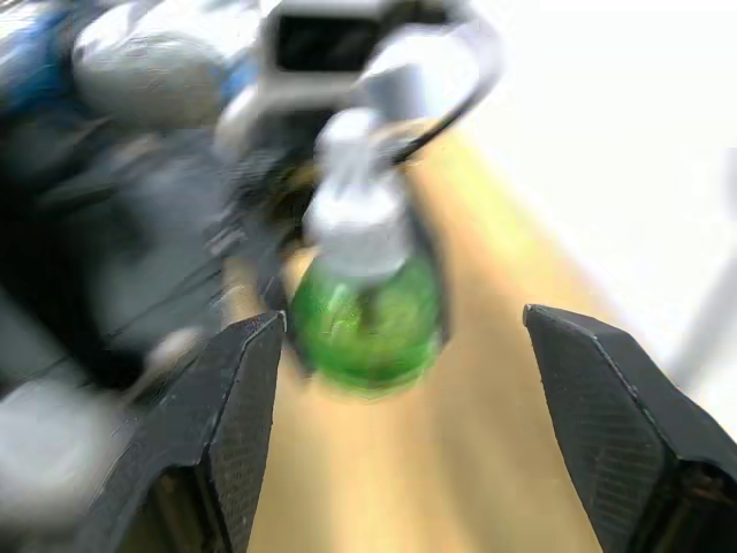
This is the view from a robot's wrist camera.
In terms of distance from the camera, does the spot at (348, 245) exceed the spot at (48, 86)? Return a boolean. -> False
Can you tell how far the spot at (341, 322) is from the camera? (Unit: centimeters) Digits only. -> 13.8
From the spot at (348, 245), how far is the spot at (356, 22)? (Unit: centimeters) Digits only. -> 9.1
